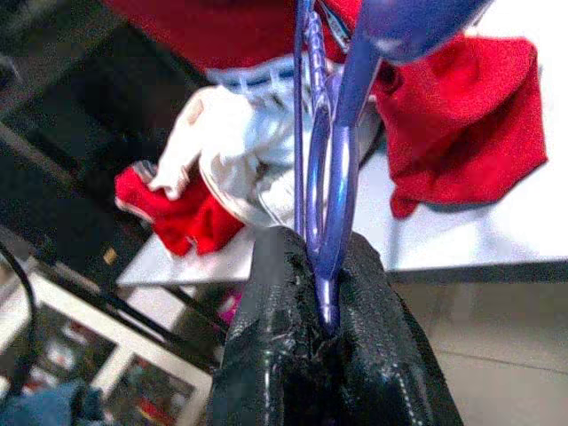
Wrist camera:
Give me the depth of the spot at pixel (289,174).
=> 36.0 cm
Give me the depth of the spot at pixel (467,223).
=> 20.5 cm
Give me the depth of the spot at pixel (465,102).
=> 22.7 cm
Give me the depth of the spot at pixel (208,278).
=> 46.1 cm
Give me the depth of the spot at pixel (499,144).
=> 21.8 cm
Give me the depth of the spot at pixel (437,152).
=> 23.1 cm
